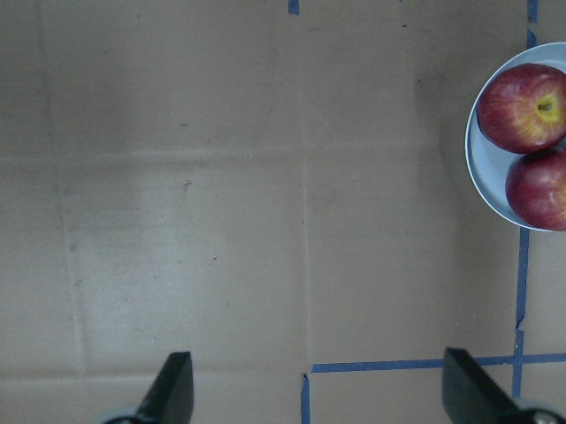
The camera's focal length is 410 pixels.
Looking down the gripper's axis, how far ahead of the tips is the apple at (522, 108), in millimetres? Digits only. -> 198
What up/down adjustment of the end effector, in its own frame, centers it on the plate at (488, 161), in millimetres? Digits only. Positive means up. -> 86
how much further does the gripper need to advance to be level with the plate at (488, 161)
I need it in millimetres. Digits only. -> 258
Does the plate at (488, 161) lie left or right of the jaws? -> right
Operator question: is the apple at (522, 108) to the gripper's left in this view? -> nope
